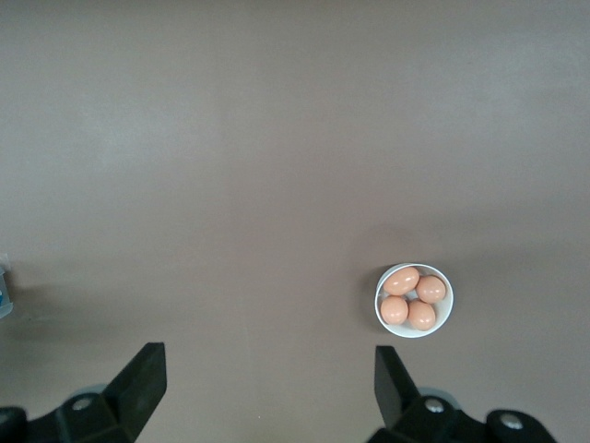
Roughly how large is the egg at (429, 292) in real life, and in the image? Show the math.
Actual size ≈ 4.1 cm
Edges: (425, 302), (437, 278)
Apparent size = √((437 - 425)² + (302 - 278)²) = 27 px
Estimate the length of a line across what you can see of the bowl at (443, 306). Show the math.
Actual size ≈ 11.9 cm
Edges: (374, 300), (453, 300)
Apparent size = 453 - 374 = 79 px
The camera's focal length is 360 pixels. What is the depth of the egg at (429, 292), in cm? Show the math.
Depth = focal length · actual size / apparent size = 360 · 4.1 / 27 = 54.7 cm
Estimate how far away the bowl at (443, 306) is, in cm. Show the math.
Depth = focal length · actual size / apparent size = 360 · 11.9 / 79 = 54.2 cm
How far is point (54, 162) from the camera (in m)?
0.56
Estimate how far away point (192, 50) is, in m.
0.53
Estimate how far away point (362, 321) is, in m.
0.60
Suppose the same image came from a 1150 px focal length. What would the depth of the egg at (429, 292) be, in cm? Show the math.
Depth = focal length · actual size / apparent size = 1150 · 4.1 / 27 = 174.6 cm
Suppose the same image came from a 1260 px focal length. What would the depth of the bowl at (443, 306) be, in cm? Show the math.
Depth = focal length · actual size / apparent size = 1260 · 11.9 / 79 = 189.8 cm
